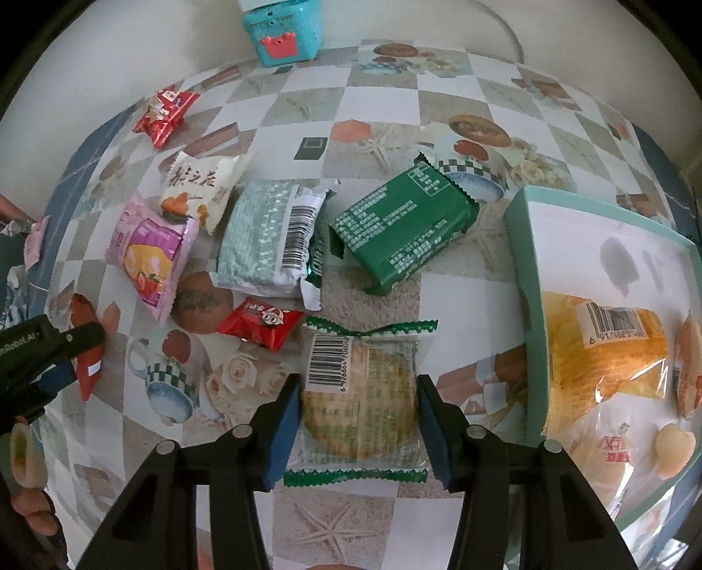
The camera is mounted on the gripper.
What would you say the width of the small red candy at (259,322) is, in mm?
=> The small red candy at (259,322): about 21 mm.
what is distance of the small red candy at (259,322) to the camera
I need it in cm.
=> 12.4 cm from the camera.
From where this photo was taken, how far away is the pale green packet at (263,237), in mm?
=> Roughly 126 mm from the viewpoint.
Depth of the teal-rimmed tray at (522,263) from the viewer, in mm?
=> Looks like 126 mm.
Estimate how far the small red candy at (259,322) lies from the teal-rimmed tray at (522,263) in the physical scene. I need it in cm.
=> approx 14.1 cm
